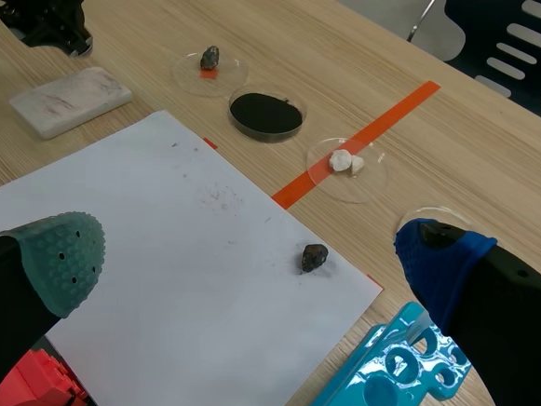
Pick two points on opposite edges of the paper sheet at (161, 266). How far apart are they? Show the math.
True size ≈ 21.1 cm
Edges: (73, 370), (241, 173)
Apparent size = sqrt((241 - 73)^2 + (370 - 173)^2) = 259 px
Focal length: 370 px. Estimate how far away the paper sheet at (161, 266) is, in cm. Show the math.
Distance from the camera = focal length * true size / apparent size = 370 * 21.1 / 259 = 30.1 cm
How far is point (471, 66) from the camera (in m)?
1.044
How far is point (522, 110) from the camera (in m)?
0.491
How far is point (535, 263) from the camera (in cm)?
34.9
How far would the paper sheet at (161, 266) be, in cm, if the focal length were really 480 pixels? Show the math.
Distance from the camera = focal length * true size / apparent size = 480 * 21.1 / 259 = 39.1 cm
